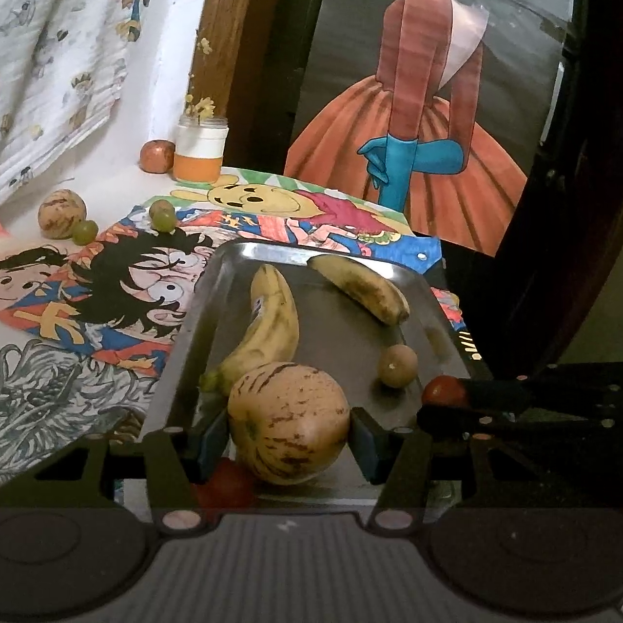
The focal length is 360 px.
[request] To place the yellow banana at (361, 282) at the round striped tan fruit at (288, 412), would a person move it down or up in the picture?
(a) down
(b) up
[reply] (a) down
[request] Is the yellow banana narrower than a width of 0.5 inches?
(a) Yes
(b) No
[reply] (b) No
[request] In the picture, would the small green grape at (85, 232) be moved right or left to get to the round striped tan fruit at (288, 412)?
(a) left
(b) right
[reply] (b) right
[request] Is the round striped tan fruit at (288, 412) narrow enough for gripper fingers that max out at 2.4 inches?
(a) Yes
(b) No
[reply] (a) Yes
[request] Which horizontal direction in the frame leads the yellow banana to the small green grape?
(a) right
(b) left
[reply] (b) left
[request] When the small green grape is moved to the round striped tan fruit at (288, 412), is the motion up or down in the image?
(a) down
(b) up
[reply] (a) down
